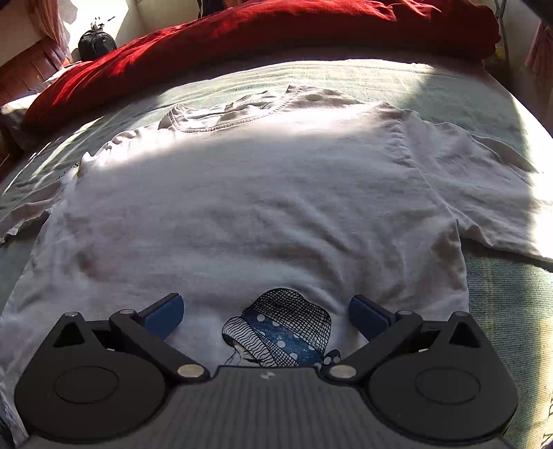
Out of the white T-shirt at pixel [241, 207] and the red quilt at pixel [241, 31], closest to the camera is the white T-shirt.
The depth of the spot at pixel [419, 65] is 34 centimeters.
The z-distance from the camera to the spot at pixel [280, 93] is 30 centimeters.
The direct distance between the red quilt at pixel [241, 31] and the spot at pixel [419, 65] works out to 38 centimeters.
